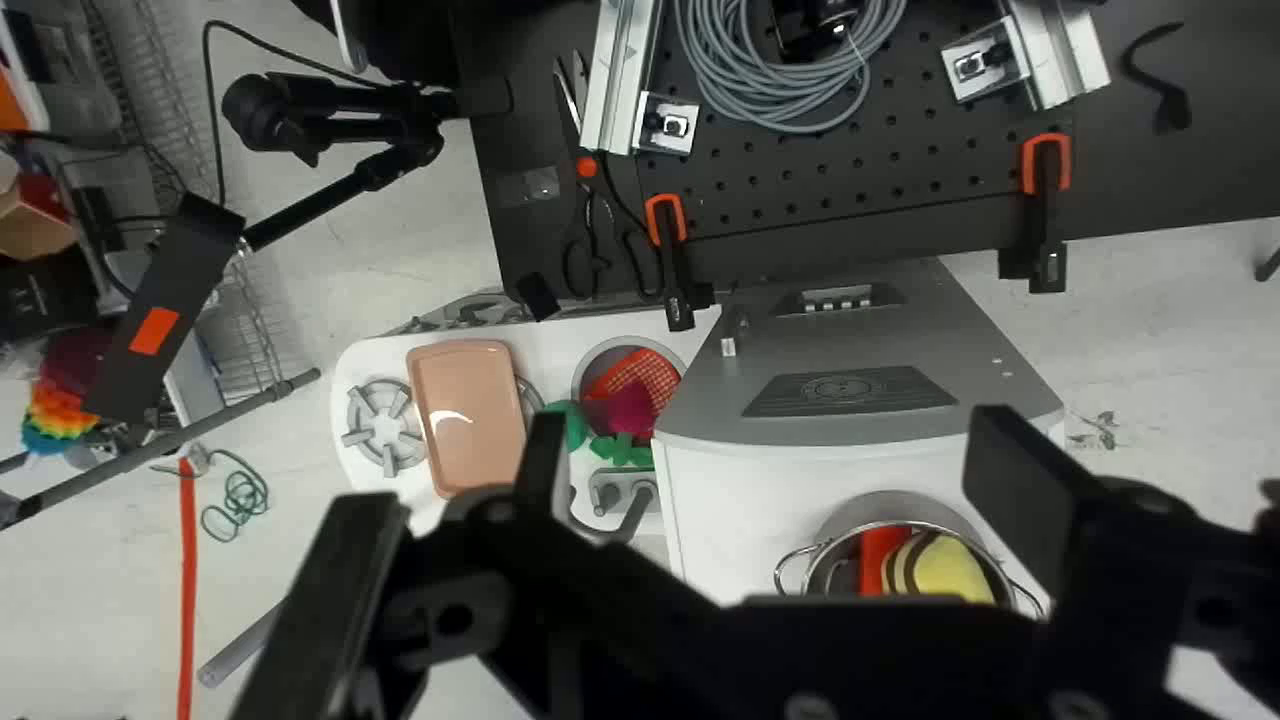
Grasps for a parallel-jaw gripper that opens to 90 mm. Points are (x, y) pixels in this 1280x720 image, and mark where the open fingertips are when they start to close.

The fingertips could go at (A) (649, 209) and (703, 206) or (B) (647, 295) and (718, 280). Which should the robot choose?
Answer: B

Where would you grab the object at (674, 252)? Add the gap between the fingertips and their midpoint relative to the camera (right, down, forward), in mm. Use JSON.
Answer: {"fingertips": [[643, 282], [711, 269]], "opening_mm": 59, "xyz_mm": [31, -68, 601]}

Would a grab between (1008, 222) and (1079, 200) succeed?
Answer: Yes

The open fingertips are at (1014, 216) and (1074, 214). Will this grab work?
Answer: Yes

